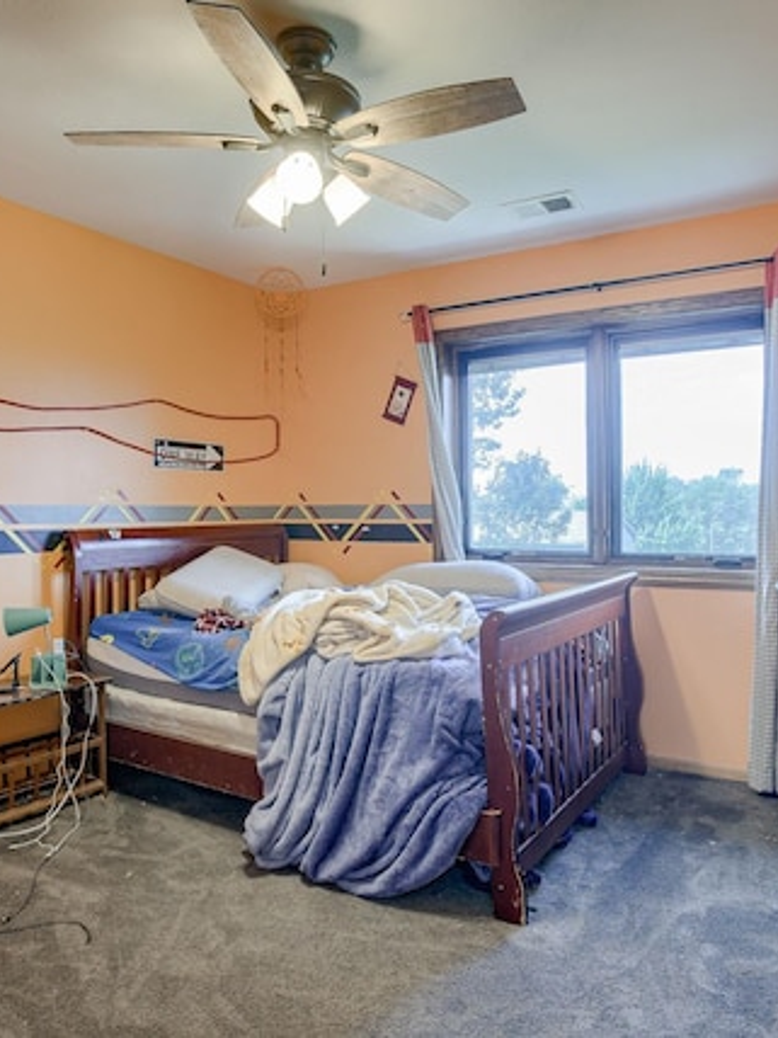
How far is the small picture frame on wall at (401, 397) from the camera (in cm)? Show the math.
Opposite edges: (407, 378), (392, 423)
Actual span ≈ 26.8 cm
Span in pixels = √((407 - 392)² + (423 - 378)²) = 47 px
Focal length ≈ 770 px
Depth = focal length · actual span / span in pixels = 770 · 26.8 / 47 = 439.1 cm
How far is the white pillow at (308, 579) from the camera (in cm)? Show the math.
Opposite edges: (281, 589), (342, 582)
Actual span ≈ 33.3 cm
Span in pixels = √((342 - 281)² + (589 - 582)²) = 61 px
Depth = focal length · actual span / span in pixels = 770 · 33.3 / 61 = 420.3 cm
